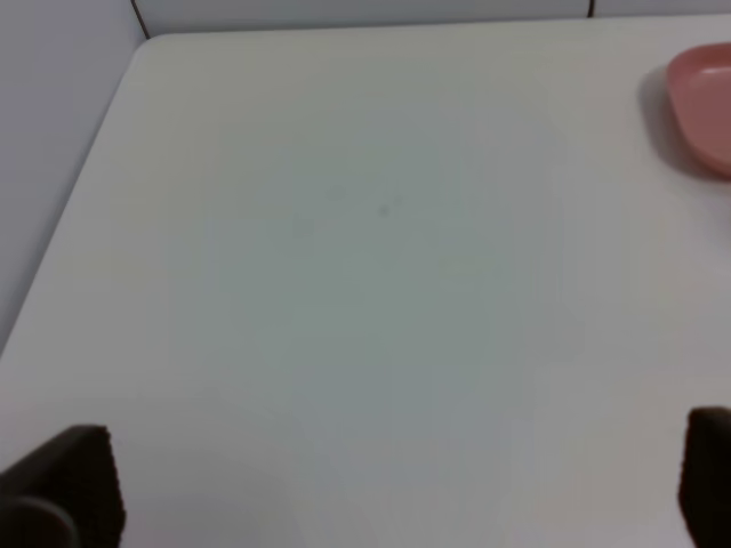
[request] Give me the range from the camera to point [404, 365]. (in cm)
[reply] 39.8 centimetres
[request] Give me the range from the camera to point [168, 387]. (in cm)
[reply] 40.1 centimetres
[request] Give me the range from the camera to point [548, 327]. (in cm)
[reply] 41.0 centimetres
[request] Give me the range from the camera to point [523, 101]. (in cm)
[reply] 54.8 centimetres
[request] Give me the range from the camera to point [450, 249]. (in cm)
[reply] 45.3 centimetres
[request] Give me the range from the camera to point [619, 81]. (in cm)
[reply] 55.4 centimetres
[request] How far apart, point to point, are point [548, 327] and point [523, 101] (cm)?
[reply] 21.8 centimetres
[request] Does point [641, 281] sit beyond the 90 centimetres mark from the camera? (Y/N)
[reply] N
